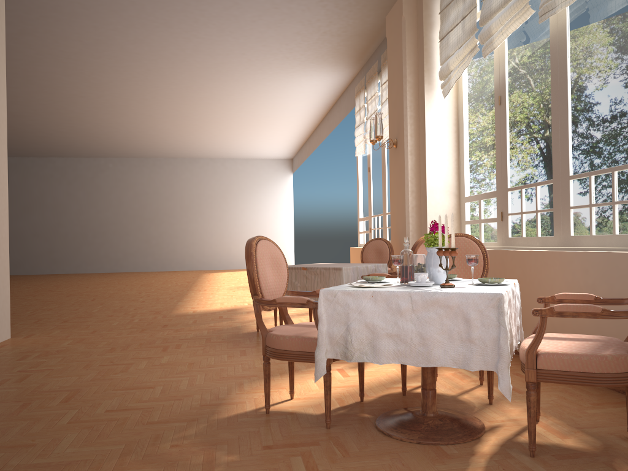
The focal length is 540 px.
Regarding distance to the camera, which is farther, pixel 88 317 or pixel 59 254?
pixel 59 254

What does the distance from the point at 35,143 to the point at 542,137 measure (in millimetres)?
15715

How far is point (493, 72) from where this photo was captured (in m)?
4.80

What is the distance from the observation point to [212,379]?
357cm

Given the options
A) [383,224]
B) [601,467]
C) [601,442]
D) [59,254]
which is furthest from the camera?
[59,254]

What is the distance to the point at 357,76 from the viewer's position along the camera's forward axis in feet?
33.0

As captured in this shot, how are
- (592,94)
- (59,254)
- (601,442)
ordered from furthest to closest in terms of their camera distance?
(59,254) > (592,94) > (601,442)

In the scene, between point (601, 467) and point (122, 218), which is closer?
point (601, 467)

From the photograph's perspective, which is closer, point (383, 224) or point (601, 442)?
point (601, 442)

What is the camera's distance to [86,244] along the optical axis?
61.7ft

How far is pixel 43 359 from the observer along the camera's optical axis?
432 centimetres

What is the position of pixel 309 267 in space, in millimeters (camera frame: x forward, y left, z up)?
(4765, 40, -219)

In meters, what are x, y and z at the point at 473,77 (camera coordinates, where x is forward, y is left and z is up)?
(5.19, -1.52, 1.57)

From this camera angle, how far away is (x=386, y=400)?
119 inches

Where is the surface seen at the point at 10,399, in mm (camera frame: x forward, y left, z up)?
(3190, 1779, -924)

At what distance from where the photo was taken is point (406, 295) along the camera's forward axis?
2.25 metres

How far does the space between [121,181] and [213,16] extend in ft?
41.9

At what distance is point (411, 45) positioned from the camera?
563 centimetres

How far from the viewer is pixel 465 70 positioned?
17.6 ft

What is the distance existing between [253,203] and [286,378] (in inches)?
646

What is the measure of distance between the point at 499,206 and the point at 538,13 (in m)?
1.55

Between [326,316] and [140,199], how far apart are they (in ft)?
58.7

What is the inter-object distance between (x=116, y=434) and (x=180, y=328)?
10.8ft
